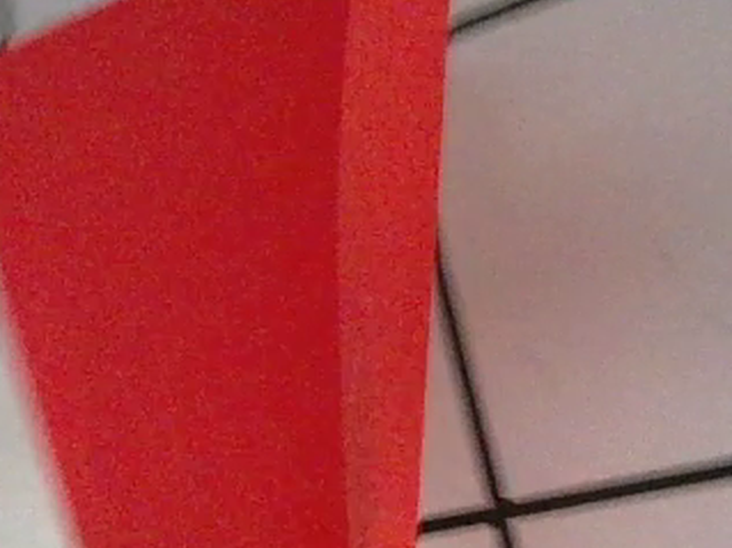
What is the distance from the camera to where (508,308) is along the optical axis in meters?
0.19

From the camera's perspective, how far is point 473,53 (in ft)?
0.63

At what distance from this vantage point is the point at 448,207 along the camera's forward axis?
193 mm

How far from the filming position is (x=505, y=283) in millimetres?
187

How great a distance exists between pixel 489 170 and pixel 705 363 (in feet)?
0.19

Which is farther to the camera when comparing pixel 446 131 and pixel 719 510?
pixel 446 131

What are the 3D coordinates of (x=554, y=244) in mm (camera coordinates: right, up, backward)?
(38, 6, -184)

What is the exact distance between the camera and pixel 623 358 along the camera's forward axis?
0.18 meters

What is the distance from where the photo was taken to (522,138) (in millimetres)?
188

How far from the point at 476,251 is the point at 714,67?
0.188ft

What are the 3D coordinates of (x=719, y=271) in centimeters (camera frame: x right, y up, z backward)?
(6.6, 0.0, -17.2)

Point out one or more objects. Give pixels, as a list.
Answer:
- red paper plane (242, 308)

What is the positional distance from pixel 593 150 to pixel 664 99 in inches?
0.64

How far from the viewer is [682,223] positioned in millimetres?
175

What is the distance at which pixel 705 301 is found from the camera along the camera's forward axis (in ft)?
0.57

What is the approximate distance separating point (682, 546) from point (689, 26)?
9.9 centimetres
